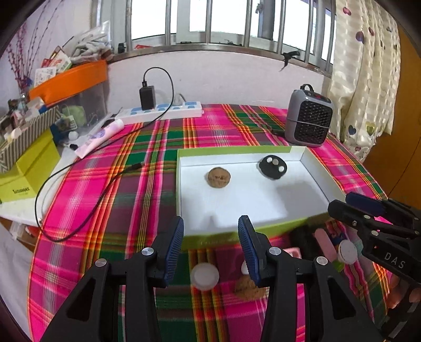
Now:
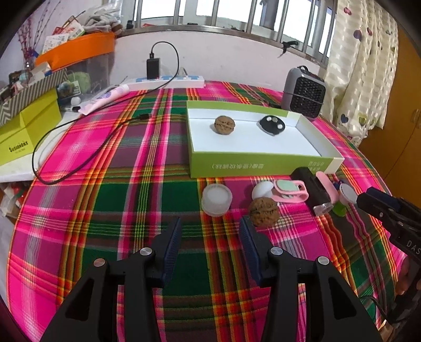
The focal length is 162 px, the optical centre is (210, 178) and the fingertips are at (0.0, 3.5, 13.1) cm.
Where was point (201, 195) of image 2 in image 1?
[191, 270]
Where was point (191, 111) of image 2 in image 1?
[183, 160]
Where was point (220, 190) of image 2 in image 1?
[208, 270]
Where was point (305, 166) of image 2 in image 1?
[304, 225]
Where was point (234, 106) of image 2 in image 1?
[230, 149]
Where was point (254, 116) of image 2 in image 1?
[253, 157]
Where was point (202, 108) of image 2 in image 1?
[195, 155]
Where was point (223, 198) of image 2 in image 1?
[210, 279]
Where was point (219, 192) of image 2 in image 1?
[207, 273]
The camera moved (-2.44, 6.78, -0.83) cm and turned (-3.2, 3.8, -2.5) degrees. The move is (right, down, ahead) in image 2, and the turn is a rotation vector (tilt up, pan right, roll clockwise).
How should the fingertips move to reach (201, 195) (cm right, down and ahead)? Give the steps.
Same point in image 1: (191, 270)
Lens distortion: too large to triangulate
Estimated depth ≈ 16.4 cm
Right of the camera = (x - centre x) × depth / focal length = (201 - 210) × 16.4 / 162 = -0.9 cm
Down from the camera = (y - centre y) × depth / focal length = (195 - 178) × 16.4 / 162 = 1.7 cm
From the fingertips = (right, down, depth) - fingertips = (-0.9, 1.7, 16.4) - (0.0, 3.5, 13.1) = (-0.9, -1.8, 3.3) cm
Between the fingers? no
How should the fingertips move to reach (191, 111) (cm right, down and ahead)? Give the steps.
Same point in image 1: (183, 160)
Lens distortion: too large to triangulate
Estimated depth ≈ 25.9 cm
Right of the camera ≈ -3.3 cm
Down from the camera ≈ -11.4 cm
From the fingertips = (right, down, depth) - fingertips = (-3.3, -11.4, 25.9) - (0.0, 3.5, 13.1) = (-3.3, -14.9, 12.8) cm
Between the fingers? no
